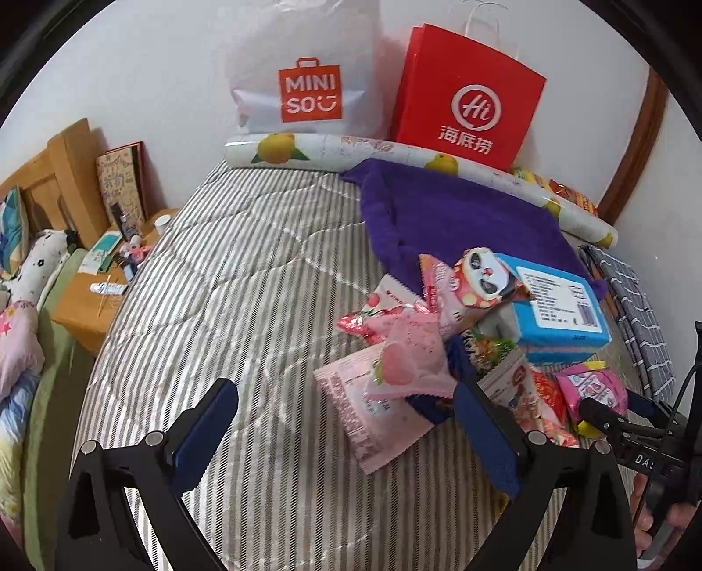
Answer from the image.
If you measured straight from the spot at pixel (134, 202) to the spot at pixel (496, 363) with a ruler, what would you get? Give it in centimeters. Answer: 76.5
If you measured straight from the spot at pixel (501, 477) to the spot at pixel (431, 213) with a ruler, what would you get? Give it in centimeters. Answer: 33.3
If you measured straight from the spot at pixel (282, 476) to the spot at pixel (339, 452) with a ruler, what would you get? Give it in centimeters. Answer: 4.1
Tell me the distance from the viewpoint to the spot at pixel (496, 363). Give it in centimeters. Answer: 16.6
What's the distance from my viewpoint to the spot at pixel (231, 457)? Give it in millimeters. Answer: 144
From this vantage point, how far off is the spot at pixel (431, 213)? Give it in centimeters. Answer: 33.6
